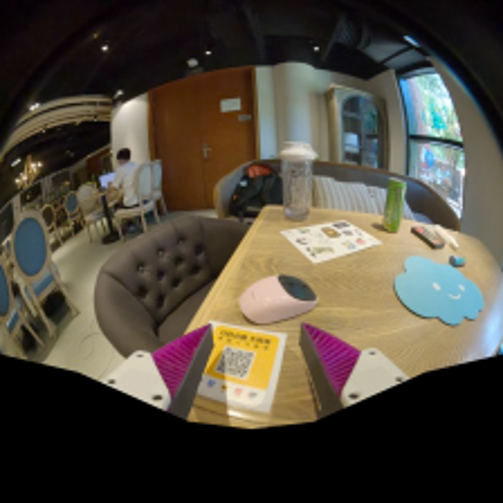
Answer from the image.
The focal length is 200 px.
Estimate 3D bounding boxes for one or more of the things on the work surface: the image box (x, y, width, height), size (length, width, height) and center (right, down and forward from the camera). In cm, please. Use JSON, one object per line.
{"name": "pink computer mouse", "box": [238, 274, 79, 49], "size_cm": [9.4, 5.4, 3.5], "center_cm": [3.4, 6.5, 25.0]}

